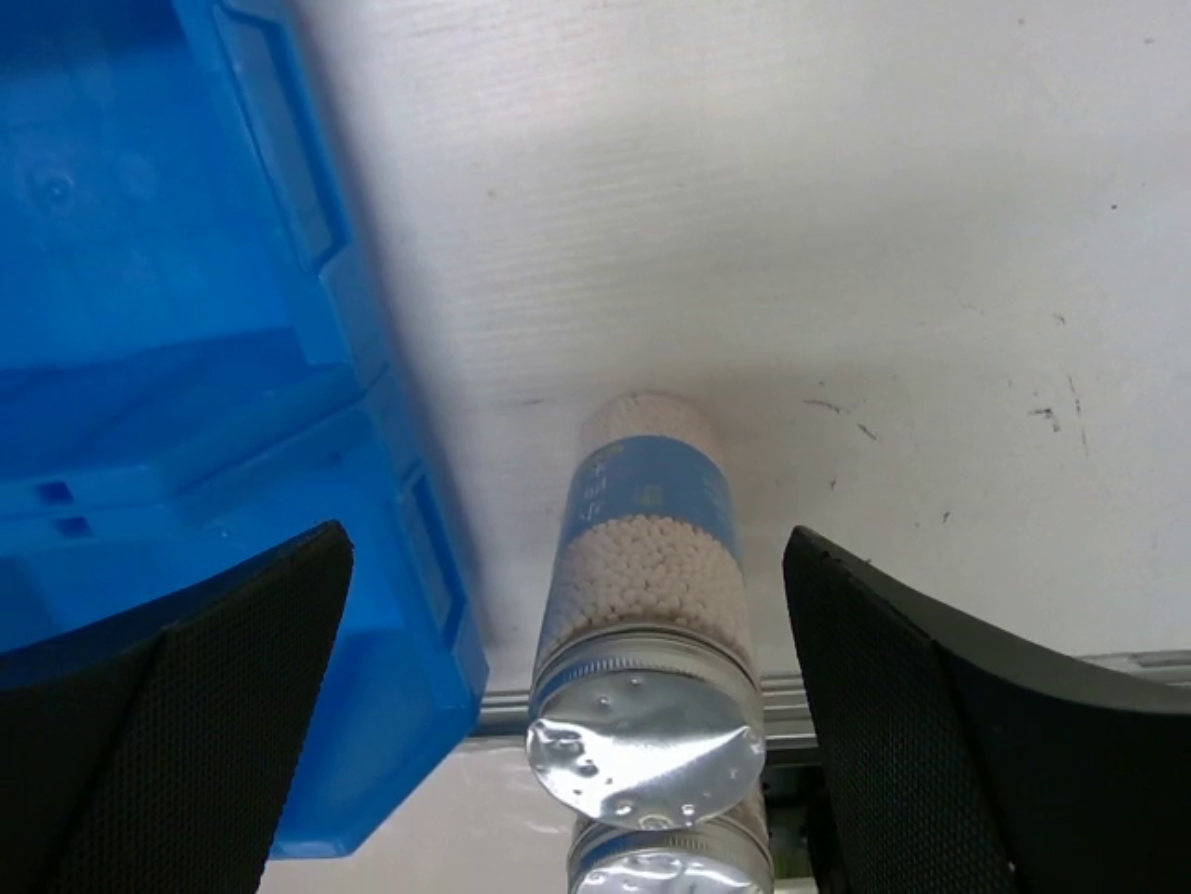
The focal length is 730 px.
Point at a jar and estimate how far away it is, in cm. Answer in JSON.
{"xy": [646, 734], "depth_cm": 16.5}
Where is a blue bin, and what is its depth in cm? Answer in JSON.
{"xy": [209, 395], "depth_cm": 22.7}
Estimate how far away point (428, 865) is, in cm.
43.9
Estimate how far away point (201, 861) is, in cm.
9.5
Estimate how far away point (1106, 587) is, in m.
0.32
